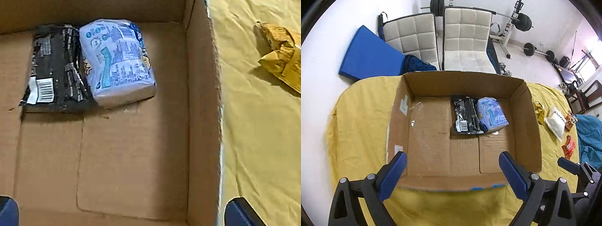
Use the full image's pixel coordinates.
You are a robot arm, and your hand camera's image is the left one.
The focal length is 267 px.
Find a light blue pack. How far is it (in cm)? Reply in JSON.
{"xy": [116, 60], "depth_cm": 27.0}
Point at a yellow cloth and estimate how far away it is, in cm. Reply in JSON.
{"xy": [273, 156], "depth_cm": 27.3}
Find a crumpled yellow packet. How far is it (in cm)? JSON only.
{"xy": [285, 56], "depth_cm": 26.7}
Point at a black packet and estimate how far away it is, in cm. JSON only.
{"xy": [56, 69], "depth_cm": 30.1}
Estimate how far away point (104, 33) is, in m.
0.28
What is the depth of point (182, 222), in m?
0.26
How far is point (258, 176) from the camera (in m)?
0.27
